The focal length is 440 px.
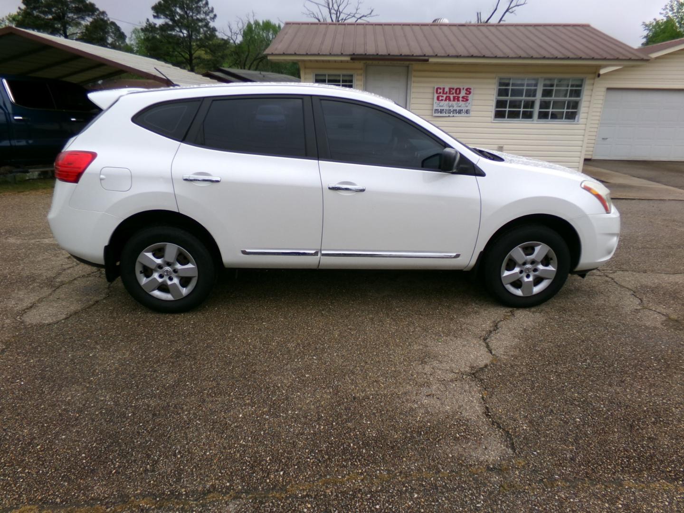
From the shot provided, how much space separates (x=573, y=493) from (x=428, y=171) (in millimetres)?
2332

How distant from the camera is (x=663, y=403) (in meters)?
2.63

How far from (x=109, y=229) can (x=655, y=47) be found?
19461 millimetres

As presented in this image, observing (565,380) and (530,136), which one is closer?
(565,380)

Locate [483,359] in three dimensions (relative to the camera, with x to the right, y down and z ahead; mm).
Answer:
(999, 728, 3104)

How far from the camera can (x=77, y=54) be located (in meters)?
9.25

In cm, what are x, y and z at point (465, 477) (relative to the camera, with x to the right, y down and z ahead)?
(59, 105, 210)

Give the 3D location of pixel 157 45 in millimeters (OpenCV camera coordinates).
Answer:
(-18360, -21013, 43938)

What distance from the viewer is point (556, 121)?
1085 centimetres

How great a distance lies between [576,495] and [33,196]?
985 cm

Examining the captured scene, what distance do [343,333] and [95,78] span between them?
45.7ft

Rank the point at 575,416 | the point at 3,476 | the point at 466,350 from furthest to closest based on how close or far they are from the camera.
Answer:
the point at 466,350 > the point at 575,416 > the point at 3,476

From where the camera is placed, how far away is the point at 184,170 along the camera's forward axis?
333 centimetres

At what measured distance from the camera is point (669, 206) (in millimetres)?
8539

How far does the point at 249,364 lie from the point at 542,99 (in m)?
10.5

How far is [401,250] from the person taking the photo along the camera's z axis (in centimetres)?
360

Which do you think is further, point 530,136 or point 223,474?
point 530,136

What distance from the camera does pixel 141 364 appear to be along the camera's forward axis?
2.99 metres

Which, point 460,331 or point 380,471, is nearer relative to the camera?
point 380,471

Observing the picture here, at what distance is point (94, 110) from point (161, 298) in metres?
9.01

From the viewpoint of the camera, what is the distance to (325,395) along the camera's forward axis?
8.81ft

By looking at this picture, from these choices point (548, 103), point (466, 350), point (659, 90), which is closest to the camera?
point (466, 350)

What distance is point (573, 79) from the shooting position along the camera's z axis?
34.8 ft
